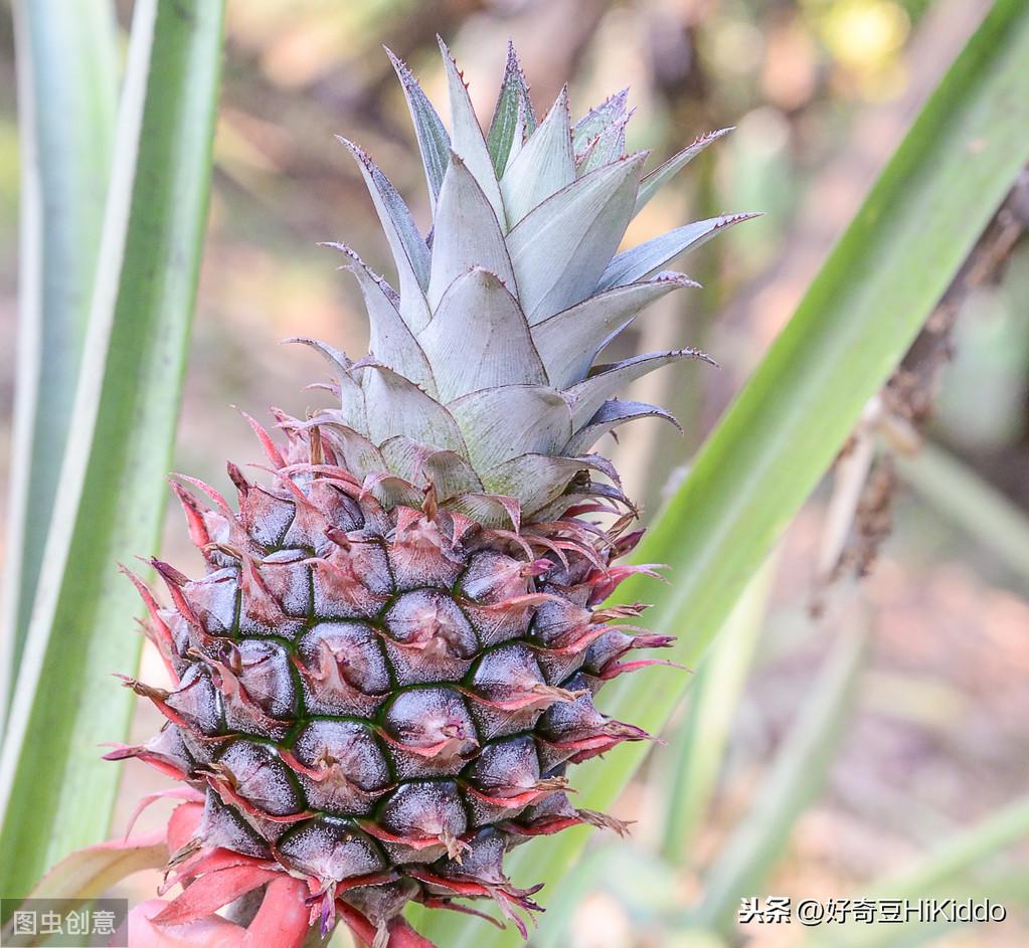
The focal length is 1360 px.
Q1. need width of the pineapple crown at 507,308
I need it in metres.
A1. 0.090

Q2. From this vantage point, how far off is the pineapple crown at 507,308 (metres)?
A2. 0.273

